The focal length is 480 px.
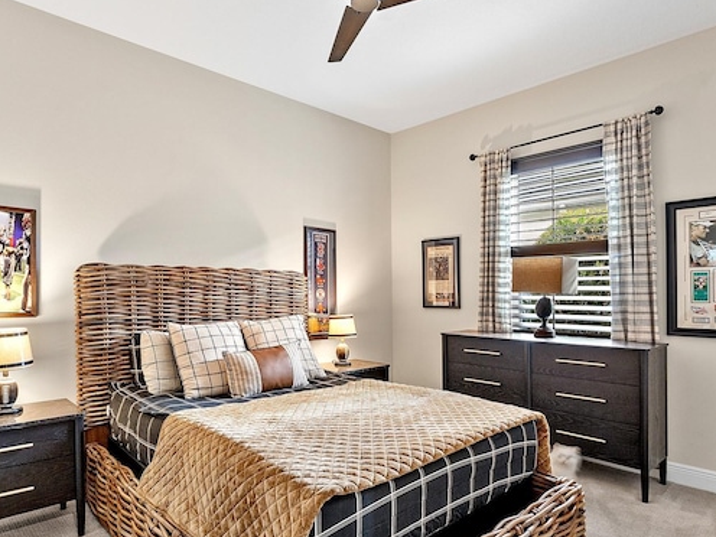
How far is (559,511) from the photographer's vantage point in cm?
211

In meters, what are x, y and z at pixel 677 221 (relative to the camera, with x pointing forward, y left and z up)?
(3.42, -2.12, 0.30)

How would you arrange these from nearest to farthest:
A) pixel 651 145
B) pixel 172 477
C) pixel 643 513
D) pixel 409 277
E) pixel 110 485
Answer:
pixel 172 477 → pixel 110 485 → pixel 643 513 → pixel 651 145 → pixel 409 277

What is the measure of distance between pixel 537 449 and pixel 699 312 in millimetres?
1762

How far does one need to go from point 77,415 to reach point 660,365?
3.55 metres

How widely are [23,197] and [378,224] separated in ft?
10.4

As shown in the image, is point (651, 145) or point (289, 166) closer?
point (651, 145)

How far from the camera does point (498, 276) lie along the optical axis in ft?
13.8

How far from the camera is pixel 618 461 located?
309 cm

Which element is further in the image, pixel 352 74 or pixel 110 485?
pixel 352 74

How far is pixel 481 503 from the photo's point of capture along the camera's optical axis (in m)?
1.96

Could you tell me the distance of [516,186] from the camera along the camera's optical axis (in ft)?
14.1

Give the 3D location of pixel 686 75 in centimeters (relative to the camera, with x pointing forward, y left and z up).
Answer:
(344, -216, 127)

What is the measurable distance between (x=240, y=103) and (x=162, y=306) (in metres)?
1.77

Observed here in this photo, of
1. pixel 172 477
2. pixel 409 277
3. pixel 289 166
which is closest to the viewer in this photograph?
pixel 172 477

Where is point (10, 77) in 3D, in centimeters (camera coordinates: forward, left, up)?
(274, 203, 112)

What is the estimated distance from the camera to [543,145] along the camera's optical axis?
4105 mm

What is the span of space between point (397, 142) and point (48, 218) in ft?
11.3

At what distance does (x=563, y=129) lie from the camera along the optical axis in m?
3.99

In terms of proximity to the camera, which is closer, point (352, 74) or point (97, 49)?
point (97, 49)

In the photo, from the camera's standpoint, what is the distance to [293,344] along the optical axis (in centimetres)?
319

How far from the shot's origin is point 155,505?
6.25ft

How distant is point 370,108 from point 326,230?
1176 millimetres
